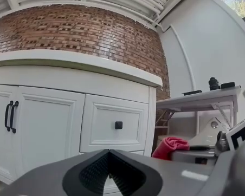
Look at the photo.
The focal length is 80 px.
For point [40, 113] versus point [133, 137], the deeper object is point [133, 137].
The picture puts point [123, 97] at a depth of 0.347 metres.
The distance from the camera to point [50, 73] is 0.238 metres.
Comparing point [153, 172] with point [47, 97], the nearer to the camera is point [153, 172].
